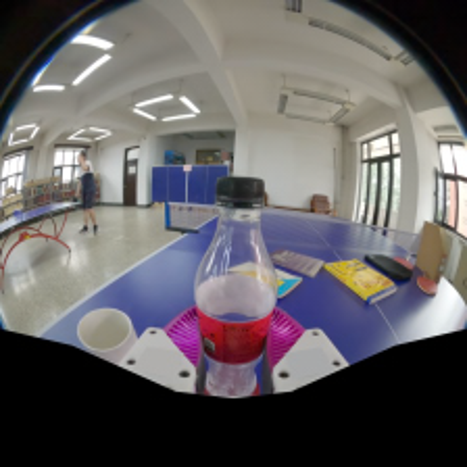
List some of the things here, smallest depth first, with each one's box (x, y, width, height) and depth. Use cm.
- white cup: [77, 309, 61, 54]; 19.4 cm
- yellow book: [325, 259, 71, 45]; 45.3 cm
- gray book: [271, 250, 52, 27]; 64.5 cm
- table tennis net: [165, 202, 54, 29]; 99.1 cm
- brown chair: [311, 194, 20, 21]; 541.9 cm
- blue partition panel: [204, 165, 25, 39]; 603.6 cm
- blue partition panel: [188, 165, 20, 39]; 625.2 cm
- blue partition panel: [167, 167, 19, 35]; 628.0 cm
- blue partition panel: [152, 167, 17, 35]; 638.9 cm

